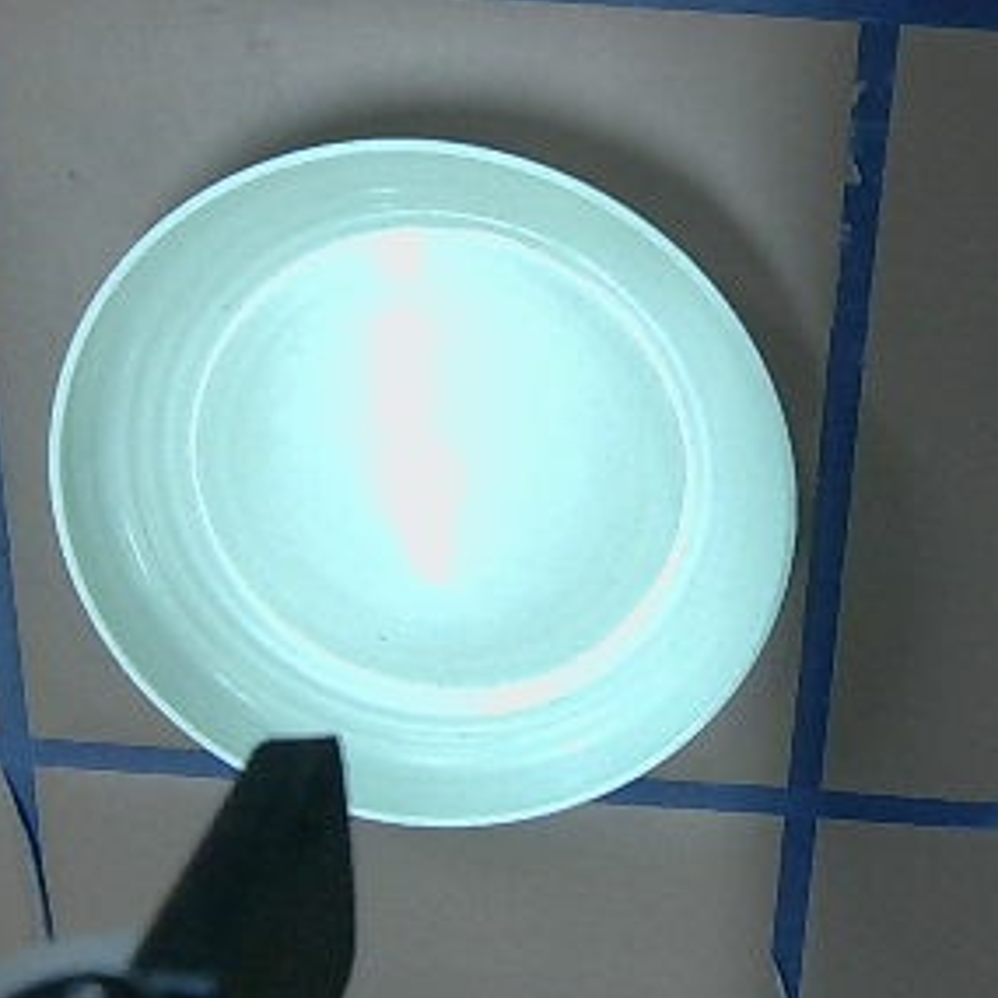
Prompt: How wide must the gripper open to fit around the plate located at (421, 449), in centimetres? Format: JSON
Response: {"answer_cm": 19.5}

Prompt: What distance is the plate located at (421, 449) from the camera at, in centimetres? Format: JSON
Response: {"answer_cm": 44.5}

